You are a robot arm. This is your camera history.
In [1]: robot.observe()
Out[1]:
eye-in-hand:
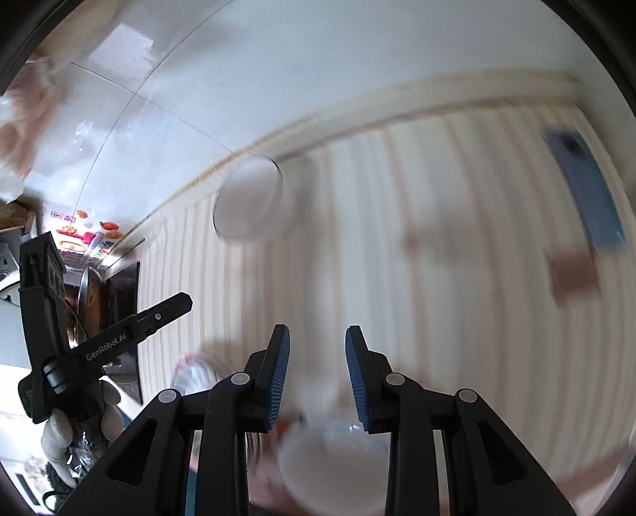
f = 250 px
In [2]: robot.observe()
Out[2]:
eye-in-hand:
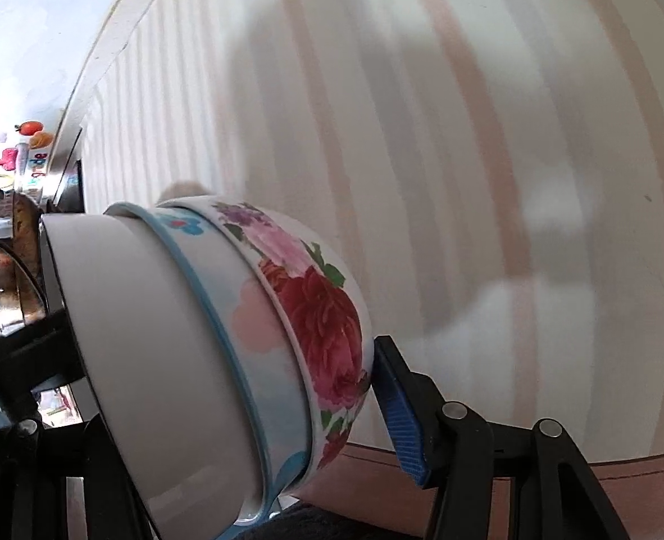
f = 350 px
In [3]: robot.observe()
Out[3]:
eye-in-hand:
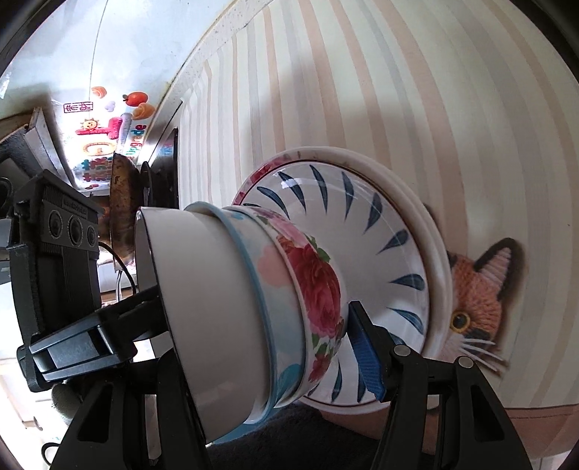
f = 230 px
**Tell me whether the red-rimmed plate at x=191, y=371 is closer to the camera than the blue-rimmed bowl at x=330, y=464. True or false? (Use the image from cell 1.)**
False

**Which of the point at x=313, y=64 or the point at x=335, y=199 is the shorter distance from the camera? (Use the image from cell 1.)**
The point at x=313, y=64 is nearer.

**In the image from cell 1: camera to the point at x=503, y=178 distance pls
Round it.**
Roughly 0.19 m from the viewpoint.

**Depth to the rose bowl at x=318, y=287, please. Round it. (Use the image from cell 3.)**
Maybe 0.09 m.

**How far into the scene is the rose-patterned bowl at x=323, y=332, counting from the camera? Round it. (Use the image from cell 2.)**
Roughly 0.08 m.

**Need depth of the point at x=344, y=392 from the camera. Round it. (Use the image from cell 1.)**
It's 0.24 m away.

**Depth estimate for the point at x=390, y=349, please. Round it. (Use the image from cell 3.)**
Its depth is about 0.07 m.

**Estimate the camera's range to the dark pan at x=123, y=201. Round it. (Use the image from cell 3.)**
0.37 m.

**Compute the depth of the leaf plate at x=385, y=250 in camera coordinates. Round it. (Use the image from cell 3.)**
Depth: 0.12 m.

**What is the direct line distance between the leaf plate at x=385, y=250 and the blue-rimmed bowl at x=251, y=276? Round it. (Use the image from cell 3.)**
Roughly 0.09 m in a straight line.

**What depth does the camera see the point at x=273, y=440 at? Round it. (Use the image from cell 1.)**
Roughly 0.27 m from the viewpoint.

